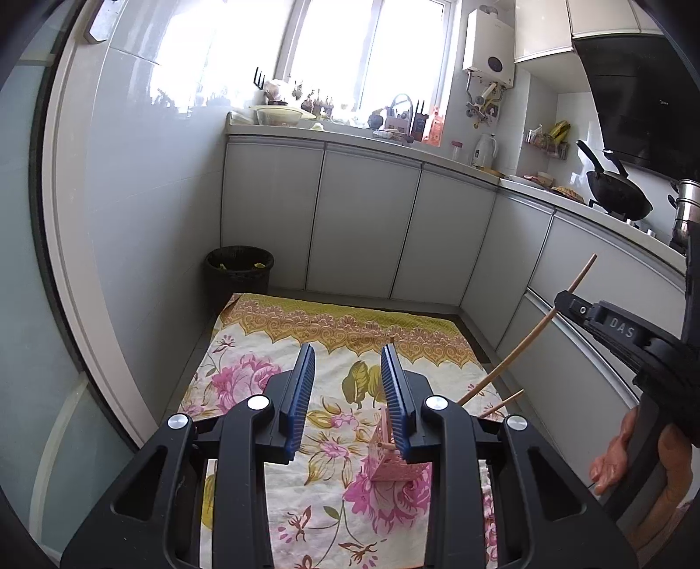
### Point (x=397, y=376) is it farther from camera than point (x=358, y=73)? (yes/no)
No

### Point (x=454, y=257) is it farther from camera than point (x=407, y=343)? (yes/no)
Yes

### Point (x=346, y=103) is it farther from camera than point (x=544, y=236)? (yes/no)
Yes

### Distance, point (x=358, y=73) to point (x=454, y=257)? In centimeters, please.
129 cm

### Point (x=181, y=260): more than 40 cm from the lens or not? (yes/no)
Yes

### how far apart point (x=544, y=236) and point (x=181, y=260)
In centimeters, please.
125 cm

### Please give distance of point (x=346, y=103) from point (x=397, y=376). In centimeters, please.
172 cm

